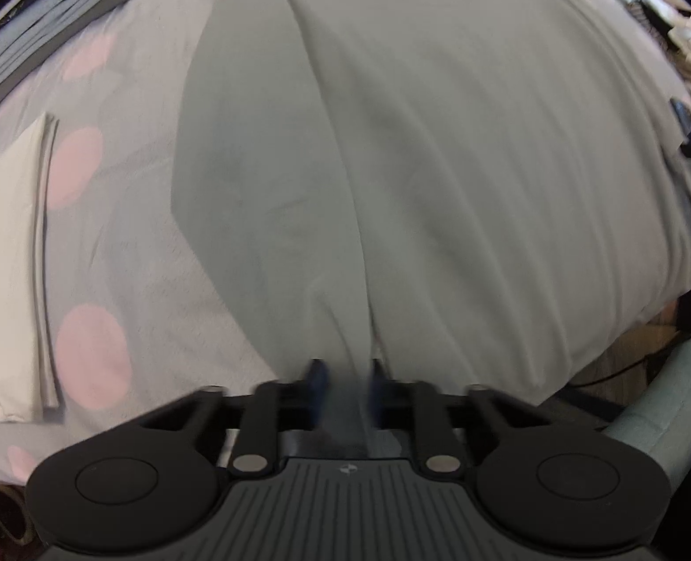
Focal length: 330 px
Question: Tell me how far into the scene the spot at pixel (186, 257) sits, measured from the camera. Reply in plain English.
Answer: 17.2 cm, roughly.

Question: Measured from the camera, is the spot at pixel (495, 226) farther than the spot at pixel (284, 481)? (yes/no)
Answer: yes

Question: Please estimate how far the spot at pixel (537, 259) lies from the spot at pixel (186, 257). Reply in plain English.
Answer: My estimate is 21.1 cm.

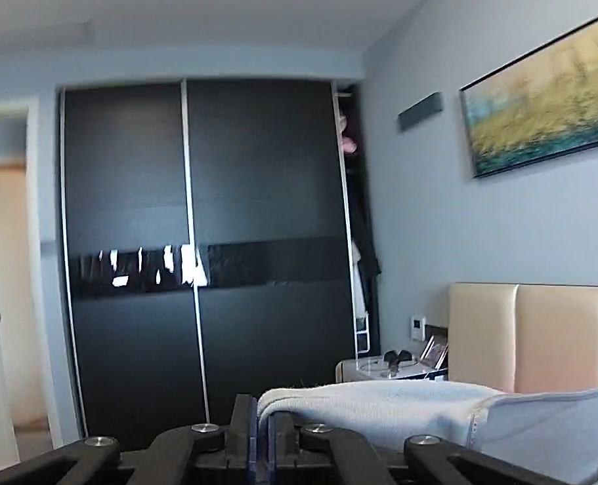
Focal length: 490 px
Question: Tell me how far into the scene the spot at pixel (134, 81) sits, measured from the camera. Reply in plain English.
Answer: 254.1 cm, roughly.

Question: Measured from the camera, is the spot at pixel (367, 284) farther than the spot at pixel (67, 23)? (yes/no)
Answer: yes

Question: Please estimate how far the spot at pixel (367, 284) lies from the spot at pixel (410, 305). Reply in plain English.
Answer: My estimate is 40.0 cm.

